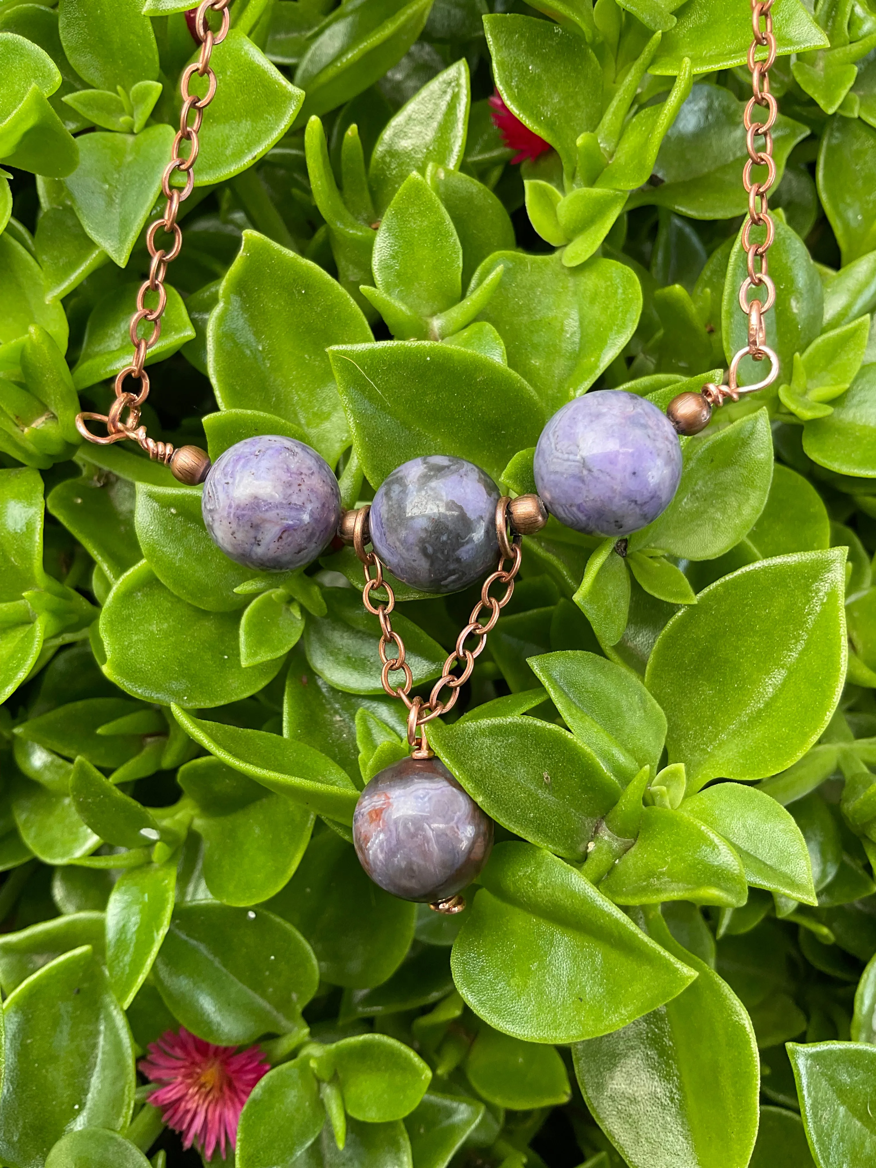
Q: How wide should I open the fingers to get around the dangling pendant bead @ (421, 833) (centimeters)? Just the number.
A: 1.5
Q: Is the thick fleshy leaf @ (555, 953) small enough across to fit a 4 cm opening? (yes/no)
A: yes
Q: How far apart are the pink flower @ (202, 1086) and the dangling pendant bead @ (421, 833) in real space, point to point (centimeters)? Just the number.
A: 4.4
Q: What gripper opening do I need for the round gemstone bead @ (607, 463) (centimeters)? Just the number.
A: 1.5
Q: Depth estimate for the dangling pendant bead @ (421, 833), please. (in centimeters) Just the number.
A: 13.1
